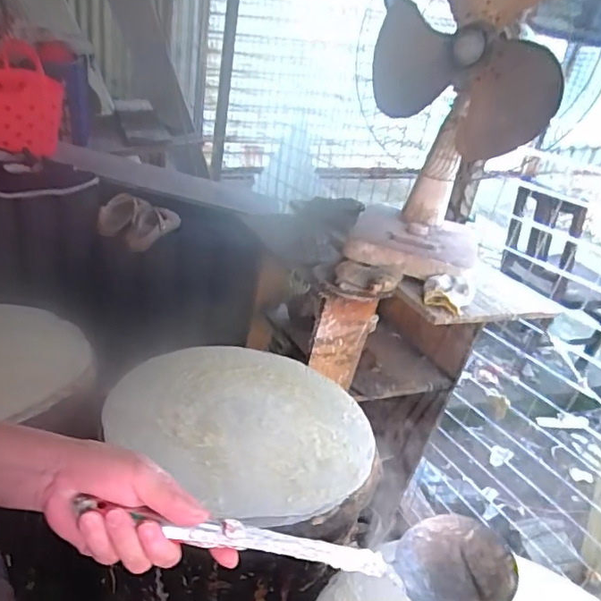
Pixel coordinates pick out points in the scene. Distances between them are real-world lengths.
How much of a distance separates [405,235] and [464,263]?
0.138m

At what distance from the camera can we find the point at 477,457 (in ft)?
4.787

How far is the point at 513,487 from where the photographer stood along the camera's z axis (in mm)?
1429

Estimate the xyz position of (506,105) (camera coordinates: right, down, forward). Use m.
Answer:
(0.335, -0.322, 1.011)

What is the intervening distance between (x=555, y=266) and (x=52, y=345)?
43.46 inches

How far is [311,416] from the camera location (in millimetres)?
779

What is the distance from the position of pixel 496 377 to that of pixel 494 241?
330mm

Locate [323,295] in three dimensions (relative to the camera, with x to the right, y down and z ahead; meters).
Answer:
(0.035, -0.005, 0.989)

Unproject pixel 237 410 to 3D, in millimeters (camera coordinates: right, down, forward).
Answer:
(-92, 158, 745)

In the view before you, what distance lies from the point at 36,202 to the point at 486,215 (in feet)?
3.493

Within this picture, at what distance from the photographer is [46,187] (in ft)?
4.017

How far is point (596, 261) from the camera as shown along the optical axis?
4.232 feet

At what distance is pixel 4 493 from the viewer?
0.339m

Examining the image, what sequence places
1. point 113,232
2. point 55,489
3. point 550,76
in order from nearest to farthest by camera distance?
1. point 55,489
2. point 550,76
3. point 113,232

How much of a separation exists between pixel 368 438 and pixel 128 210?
0.926m

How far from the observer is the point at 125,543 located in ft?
1.079

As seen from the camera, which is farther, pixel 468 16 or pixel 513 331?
pixel 513 331

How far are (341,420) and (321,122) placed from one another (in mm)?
1604

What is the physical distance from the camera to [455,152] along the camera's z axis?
1107mm

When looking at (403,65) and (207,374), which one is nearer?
(207,374)

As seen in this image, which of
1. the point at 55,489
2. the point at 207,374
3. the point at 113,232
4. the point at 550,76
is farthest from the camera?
the point at 113,232

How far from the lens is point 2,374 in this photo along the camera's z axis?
772 mm

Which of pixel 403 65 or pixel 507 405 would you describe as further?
pixel 507 405
